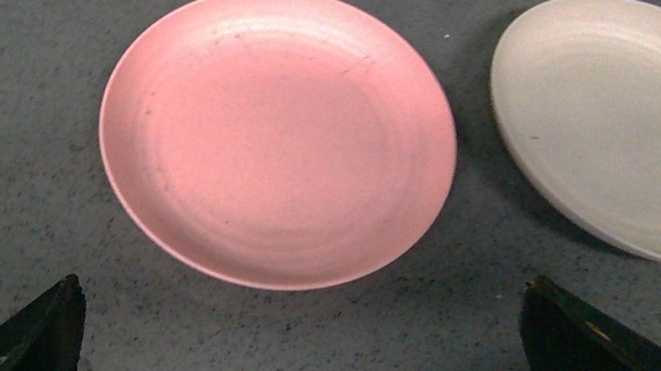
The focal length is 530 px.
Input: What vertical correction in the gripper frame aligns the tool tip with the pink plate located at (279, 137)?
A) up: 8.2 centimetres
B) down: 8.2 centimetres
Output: B) down: 8.2 centimetres
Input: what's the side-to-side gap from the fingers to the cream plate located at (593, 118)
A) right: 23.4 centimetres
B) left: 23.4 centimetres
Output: A) right: 23.4 centimetres
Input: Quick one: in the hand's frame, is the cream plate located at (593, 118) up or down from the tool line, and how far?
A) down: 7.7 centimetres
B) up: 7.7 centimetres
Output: A) down: 7.7 centimetres
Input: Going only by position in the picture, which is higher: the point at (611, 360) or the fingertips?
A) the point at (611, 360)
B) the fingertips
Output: B) the fingertips
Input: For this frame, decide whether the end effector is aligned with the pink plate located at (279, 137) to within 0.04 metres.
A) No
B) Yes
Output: A) No
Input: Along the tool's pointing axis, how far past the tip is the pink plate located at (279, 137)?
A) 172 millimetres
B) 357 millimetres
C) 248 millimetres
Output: C) 248 millimetres
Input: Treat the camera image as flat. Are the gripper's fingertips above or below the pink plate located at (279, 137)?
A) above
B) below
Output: B) below
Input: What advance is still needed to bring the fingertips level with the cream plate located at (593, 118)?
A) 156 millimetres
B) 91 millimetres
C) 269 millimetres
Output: C) 269 millimetres
